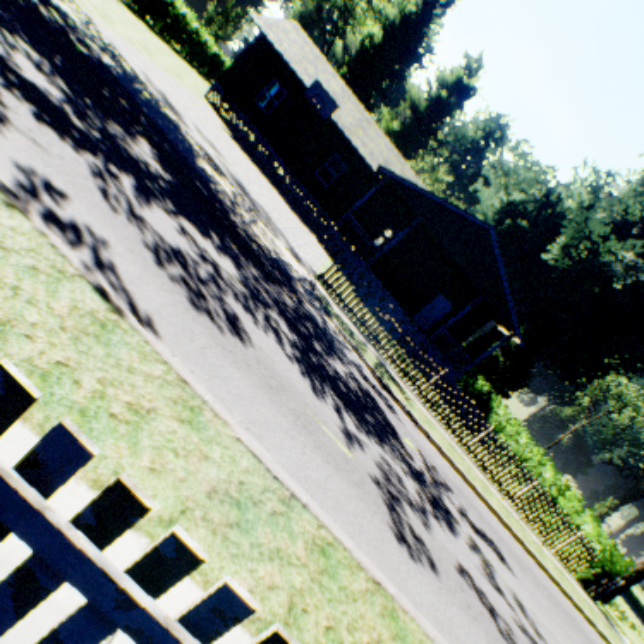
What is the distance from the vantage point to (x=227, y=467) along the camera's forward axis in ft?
14.3

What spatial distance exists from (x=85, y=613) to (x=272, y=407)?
16.8ft

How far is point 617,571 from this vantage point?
18.0 metres

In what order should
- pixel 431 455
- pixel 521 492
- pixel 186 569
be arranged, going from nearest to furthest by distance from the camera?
pixel 186 569
pixel 431 455
pixel 521 492

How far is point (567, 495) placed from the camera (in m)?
22.0

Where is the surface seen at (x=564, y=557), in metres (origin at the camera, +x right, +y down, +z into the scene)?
(8.41, 8.21, 18.21)

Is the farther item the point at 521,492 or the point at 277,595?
the point at 521,492

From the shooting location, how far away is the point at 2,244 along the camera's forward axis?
4091mm

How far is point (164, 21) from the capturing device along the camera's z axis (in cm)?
3802

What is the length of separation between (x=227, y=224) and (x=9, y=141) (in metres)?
6.32

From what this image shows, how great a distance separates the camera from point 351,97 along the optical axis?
3599 cm

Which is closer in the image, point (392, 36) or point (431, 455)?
point (431, 455)

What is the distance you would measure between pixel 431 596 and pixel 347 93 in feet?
112

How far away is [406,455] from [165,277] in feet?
20.0

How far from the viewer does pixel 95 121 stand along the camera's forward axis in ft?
30.2

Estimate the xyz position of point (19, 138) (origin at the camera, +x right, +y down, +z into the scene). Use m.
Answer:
(-3.23, -1.91, 6.16)

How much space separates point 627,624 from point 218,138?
2768 cm

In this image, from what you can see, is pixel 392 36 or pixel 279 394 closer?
pixel 279 394

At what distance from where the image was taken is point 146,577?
1368 mm

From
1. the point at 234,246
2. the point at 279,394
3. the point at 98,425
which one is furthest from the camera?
the point at 234,246

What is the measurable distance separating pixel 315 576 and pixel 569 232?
134ft

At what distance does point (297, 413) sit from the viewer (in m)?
7.12

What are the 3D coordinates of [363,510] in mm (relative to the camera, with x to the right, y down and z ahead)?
(509, 2343, 6504)
